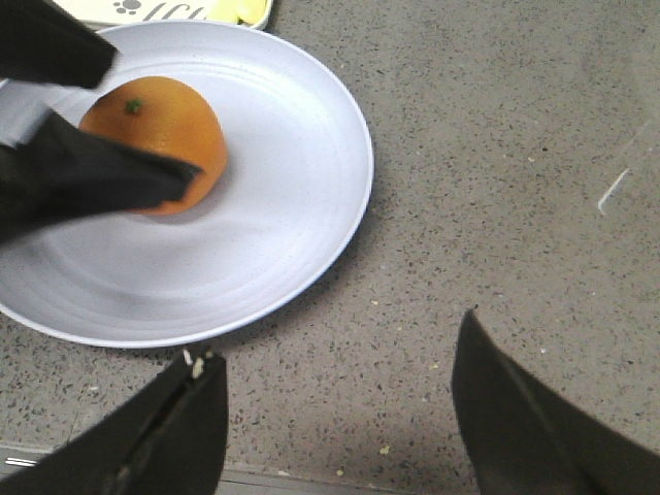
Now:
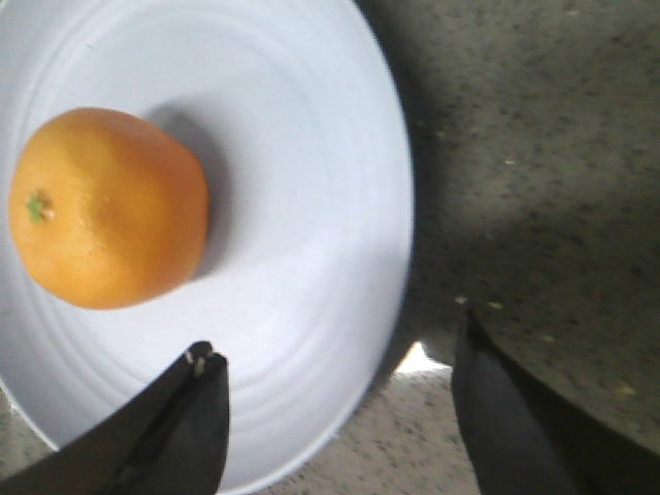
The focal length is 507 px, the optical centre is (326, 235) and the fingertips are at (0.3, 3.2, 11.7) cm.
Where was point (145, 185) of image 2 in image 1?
[211, 133]
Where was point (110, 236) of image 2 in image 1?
[177, 141]
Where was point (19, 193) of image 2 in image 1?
[126, 94]
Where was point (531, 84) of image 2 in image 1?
[427, 206]
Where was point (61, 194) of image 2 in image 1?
[159, 106]
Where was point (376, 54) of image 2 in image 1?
[368, 143]
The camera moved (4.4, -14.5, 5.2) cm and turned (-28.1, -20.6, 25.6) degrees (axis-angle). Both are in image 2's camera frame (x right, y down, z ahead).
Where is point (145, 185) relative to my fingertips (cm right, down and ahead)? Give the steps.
Same point in image 1: (211, 133)
Lens distortion: small
Without the rotation = (211, 133) rotated by (28.1, 20.6, -25.6) degrees = (285, -129)
Disparity in y = -129 - 185 = -314 px
Pixels from centre = -129 - 235 = -364 px
Depth = (focal length * move down - pixels from centre * move ahead) / disparity = (507 * (-14.5) - (-364) * 5.2) / (-314) = (-7351.5 - (-1892.8)) / (-314) = -5458.7 / (-314) = 17.4 cm
Right of the camera = (x - centre x) * depth / focal length = (145 - 326) * 17.4 / 507 = -6.2 cm
Down from the camera = (y - centre y) * depth / focal length = (185 - 235) * 17.4 / 507 = -1.7 cm
From the fingertips = (right, down, depth) - fingertips = (-6.2, -1.7, 17.4) - (0.3, 3.2, 11.7) = (-6.5, -4.9, 5.7) cm
Between the fingers? no
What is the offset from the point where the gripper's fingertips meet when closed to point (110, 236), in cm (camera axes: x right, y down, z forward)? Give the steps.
Same point in image 1: (177, 141)
Lens distortion: small
Without the rotation = (177, 141) rotated by (28.1, 20.6, -25.6) degrees = (259, -95)
Disparity in y = -95 - 236 = -331 px
Pixels from centre = -95 - 235 = -330 px
Depth = (focal length * move down - pixels from centre * move ahead) / disparity = (507 * (-14.5) - (-330) * 5.2) / (-331) = (-7351.5 - (-1716)) / (-331) = -5635.5 / (-331) = 17.0 cm
Right of the camera = (x - centre x) * depth / focal length = (110 - 326) * 17.0 / 507 = -7.2 cm
Down from the camera = (y - centre y) * depth / focal length = (236 - 235) * 17.0 / 507 = 0.0 cm
From the fingertips = (right, down, depth) - fingertips = (-7.2, 0.0, 17.0) - (0.3, 3.2, 11.7) = (-7.5, -3.2, 5.3) cm
Between the fingers? no
